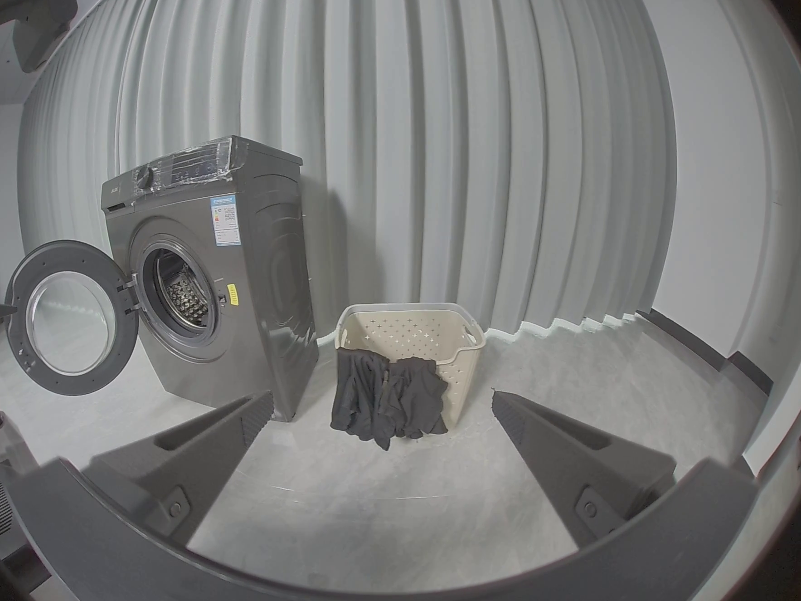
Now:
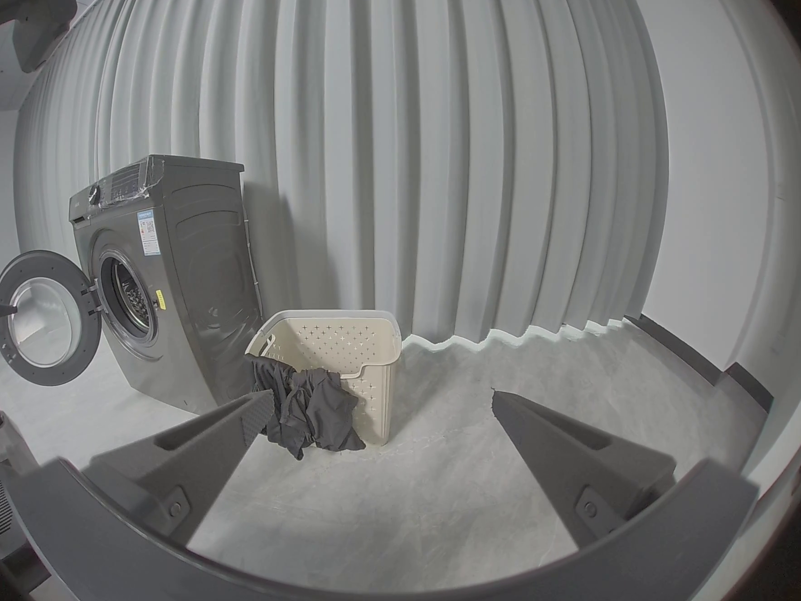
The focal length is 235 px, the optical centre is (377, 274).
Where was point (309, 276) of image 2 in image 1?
[359, 272]
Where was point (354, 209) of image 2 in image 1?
[409, 207]
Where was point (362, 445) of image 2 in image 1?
[445, 429]
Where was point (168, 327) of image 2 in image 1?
[237, 324]
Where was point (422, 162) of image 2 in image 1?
[470, 166]
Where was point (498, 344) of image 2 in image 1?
[530, 336]
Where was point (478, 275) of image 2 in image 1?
[516, 272]
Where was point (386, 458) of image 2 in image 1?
[457, 442]
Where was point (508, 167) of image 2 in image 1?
[544, 174]
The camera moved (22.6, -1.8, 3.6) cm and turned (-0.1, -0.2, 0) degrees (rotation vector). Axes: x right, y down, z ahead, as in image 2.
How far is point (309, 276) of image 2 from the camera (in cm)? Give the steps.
Same point in image 1: (359, 272)
Lens distortion: small
With the camera's turn undone = (359, 272) rotated by (0.1, 0.2, 0) degrees = (360, 272)
Shift in x = 360 - 309 = 51 px
Pixels from centre = 360 - 377 = -17 px
Depth = (focal length * move right - pixels from centre * move ahead) / shift = (235 * 22.6 - (-17) * 3.6) / 51 = (5311 - (-61.2)) / 51 = 5372.2 / 51 = 105.3 cm
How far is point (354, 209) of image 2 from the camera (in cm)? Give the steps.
Same point in image 1: (409, 207)
Lens distortion: small
With the camera's turn undone = (409, 207) rotated by (0.1, 0.2, 0) degrees = (410, 207)
Shift in x = 410 - 354 = 56 px
Pixels from centre = 410 - 377 = 33 px
Depth = (focal length * move right - pixels from centre * move ahead) / shift = (235 * 22.6 - 33 * 3.6) / 56 = (5311 - 118.8) / 56 = 5192.2 / 56 = 92.7 cm
